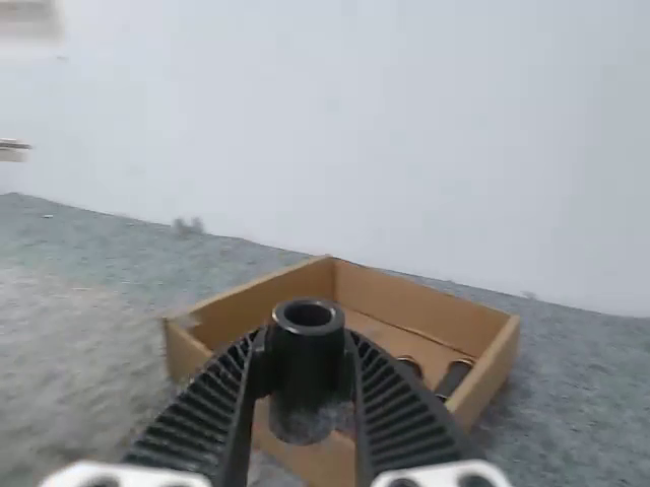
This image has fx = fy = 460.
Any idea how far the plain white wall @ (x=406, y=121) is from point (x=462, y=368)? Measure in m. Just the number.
0.231
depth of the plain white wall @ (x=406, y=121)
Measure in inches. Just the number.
16.1
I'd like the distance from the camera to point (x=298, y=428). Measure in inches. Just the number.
4.6
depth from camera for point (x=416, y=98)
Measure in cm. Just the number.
39.8
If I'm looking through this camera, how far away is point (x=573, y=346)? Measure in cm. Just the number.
33.5
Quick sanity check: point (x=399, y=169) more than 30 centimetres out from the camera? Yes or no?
Yes.
